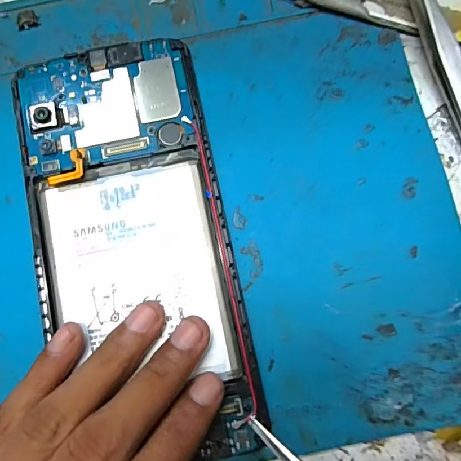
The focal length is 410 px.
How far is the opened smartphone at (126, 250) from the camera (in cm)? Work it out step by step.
Edges: (115, 45), (202, 460)
Physical size across the line of sight ≈ 15.7 cm
Size in pixels = √((202 - 115)² + (460 - 45)²) = 424 px
Distance = focal length · physical size / size in pixels = 410 · 15.7 / 424 = 15.2 cm
